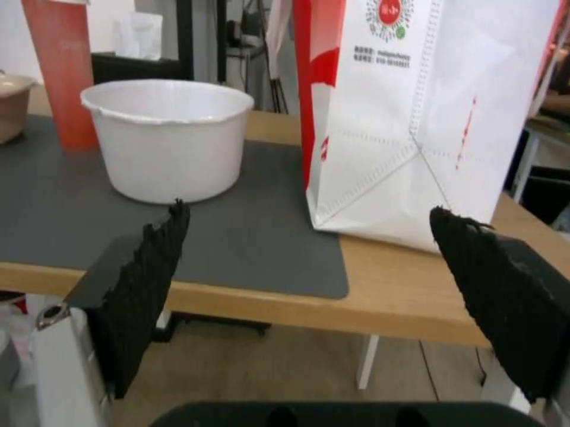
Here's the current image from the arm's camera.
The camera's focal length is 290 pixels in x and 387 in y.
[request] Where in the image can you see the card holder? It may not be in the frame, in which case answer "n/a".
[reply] n/a
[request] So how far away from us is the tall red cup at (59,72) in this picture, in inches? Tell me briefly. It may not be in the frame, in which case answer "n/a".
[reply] Maybe 17.4 in.
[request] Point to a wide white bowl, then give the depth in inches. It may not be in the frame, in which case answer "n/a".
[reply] (168,136), 13.2 in
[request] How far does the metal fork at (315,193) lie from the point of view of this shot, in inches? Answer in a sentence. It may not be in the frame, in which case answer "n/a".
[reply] n/a
